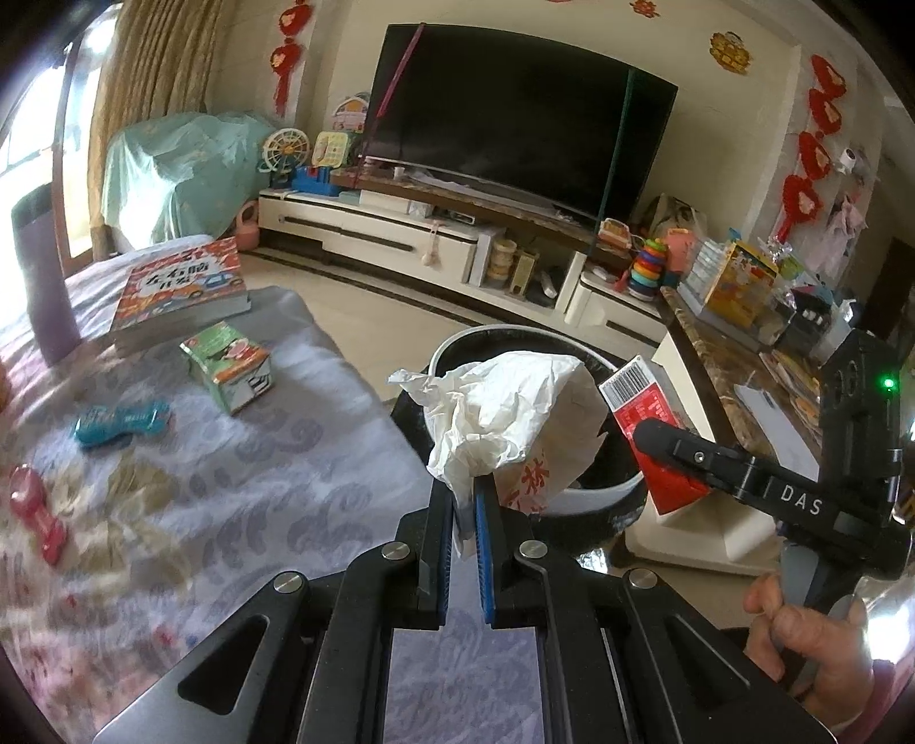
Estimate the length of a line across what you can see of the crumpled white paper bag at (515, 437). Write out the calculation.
True size ≈ 6.0 cm
Opposite edges: (483, 361), (545, 509)
Size in the image = √((545 − 483)² + (509 − 361)²) = 160 px
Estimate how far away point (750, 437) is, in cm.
38.9
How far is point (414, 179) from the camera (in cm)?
114.3
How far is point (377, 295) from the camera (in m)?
1.231
